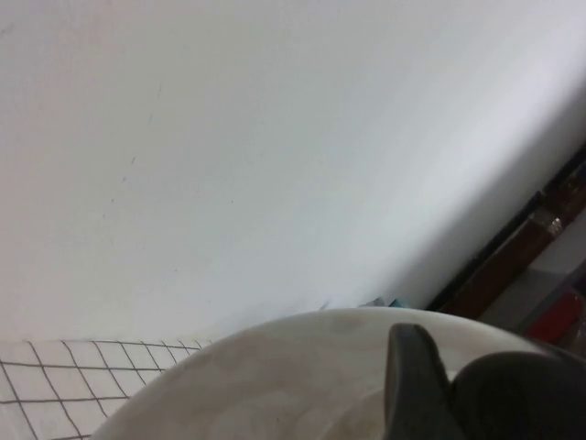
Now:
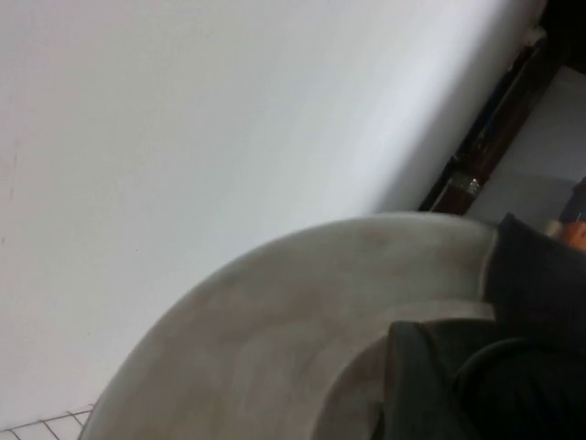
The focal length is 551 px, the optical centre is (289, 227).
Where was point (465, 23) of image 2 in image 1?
[575, 55]
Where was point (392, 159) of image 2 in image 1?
[477, 178]
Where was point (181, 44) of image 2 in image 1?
[311, 25]
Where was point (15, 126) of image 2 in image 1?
[165, 71]
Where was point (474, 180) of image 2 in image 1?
[557, 219]
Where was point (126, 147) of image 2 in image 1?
[246, 110]
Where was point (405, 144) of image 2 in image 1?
[493, 166]
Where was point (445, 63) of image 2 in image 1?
[548, 91]
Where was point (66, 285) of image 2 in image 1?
[170, 225]
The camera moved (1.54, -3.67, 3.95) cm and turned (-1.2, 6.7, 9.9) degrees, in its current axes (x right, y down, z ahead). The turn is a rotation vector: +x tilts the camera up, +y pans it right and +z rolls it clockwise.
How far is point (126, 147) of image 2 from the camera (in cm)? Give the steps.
In image 1: (246, 110)
Lens distortion: small
Corrected for the turn = (246, 110) rotated by (1.2, -6.7, -9.9) degrees = (159, 111)
Shift in y = 111 - 147 = -36 px
Pixels from centre = 111 - 227 = -116 px
Depth = (focal length * move down - pixels from centre * move ahead) / shift = (551 * (-3.67) - (-116) * 3.95) / (-36) = (-2022.17 - (-458.2)) / (-36) = -1563.97 / (-36) = 43.4 cm
